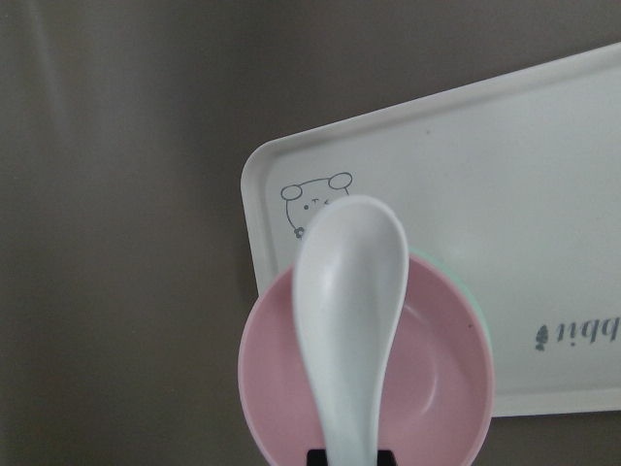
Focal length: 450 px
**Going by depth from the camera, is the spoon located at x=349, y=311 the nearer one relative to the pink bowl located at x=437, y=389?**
Yes

